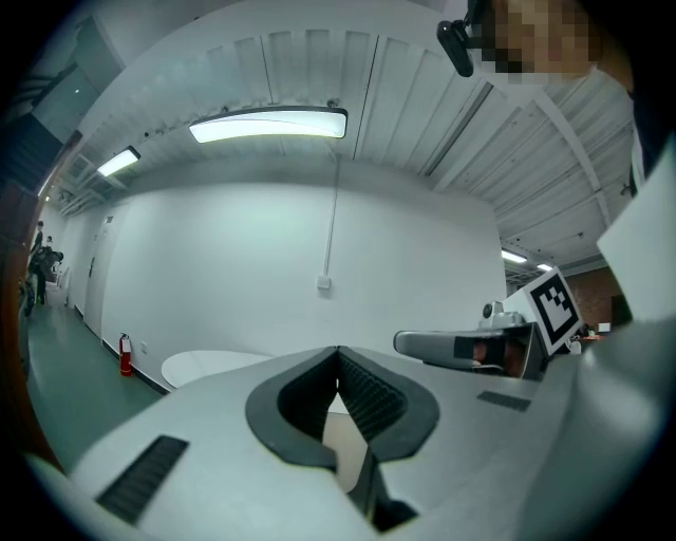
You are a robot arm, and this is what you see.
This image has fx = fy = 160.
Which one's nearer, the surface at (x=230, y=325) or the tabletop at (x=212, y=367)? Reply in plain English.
Looks like the tabletop at (x=212, y=367).
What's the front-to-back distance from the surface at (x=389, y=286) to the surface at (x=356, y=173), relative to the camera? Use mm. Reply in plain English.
210 mm.
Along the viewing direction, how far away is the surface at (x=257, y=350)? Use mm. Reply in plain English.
About 992 mm.
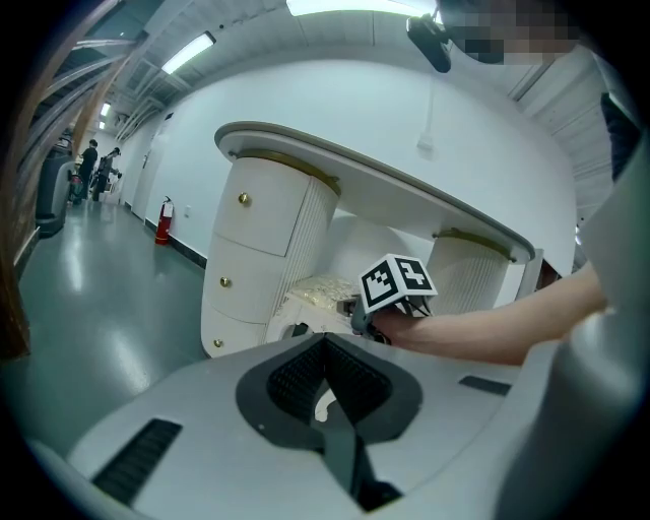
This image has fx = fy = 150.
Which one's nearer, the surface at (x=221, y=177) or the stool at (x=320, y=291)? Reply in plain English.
Looks like the stool at (x=320, y=291).
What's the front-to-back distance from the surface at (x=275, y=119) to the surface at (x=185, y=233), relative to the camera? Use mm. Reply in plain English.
231 mm.
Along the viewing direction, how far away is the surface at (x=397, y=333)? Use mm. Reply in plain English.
About 186 mm.
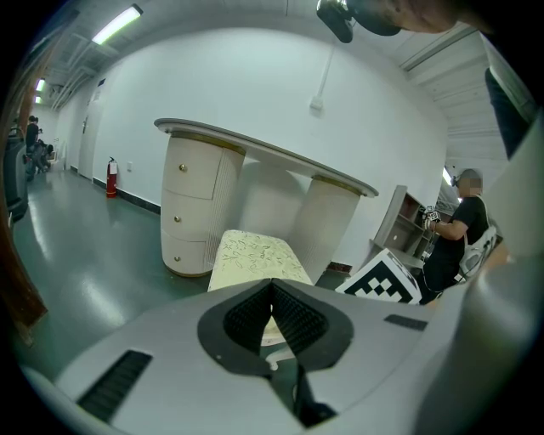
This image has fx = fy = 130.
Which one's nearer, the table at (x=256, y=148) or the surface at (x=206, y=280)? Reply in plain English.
Looks like the table at (x=256, y=148).
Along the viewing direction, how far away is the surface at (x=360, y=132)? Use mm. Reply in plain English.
About 835 mm.
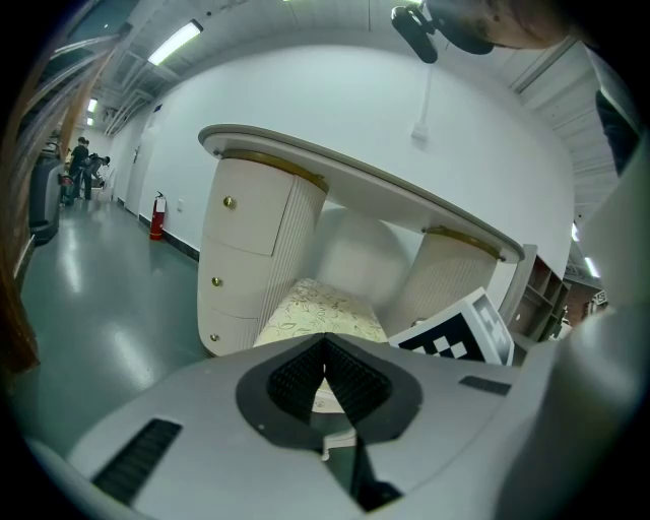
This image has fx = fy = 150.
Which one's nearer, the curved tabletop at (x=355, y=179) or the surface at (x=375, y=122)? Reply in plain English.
Looks like the curved tabletop at (x=355, y=179).
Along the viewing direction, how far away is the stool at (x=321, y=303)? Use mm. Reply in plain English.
About 347 mm.
